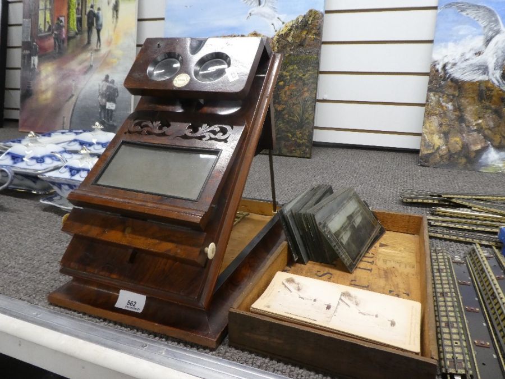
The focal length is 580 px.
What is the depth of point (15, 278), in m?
0.94
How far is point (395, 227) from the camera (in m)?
1.12
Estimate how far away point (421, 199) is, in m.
1.33
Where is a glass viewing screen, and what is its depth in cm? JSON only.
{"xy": [158, 170], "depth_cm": 83.0}
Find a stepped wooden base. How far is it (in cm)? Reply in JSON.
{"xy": [176, 313], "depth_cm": 79.9}
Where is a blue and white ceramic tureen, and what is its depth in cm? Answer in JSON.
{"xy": [68, 177], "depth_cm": 115.1}
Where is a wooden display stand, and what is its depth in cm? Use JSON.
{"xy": [174, 195], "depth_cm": 79.1}
